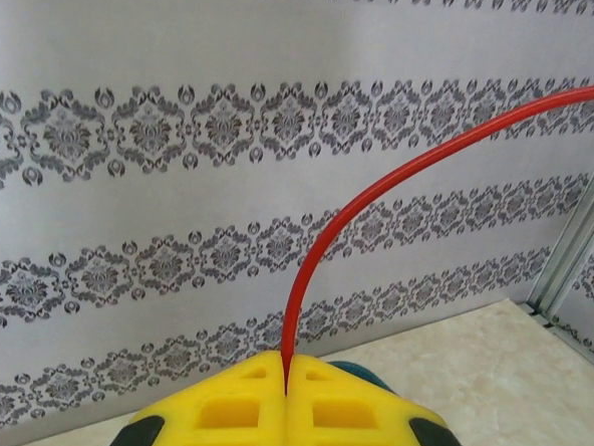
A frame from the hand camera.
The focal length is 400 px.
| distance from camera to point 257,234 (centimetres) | 40.7 |
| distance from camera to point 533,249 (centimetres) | 64.8 |
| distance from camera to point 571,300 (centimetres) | 68.8 |
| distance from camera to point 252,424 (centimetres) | 7.2 |
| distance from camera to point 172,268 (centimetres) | 38.4 |
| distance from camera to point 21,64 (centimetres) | 25.6 |
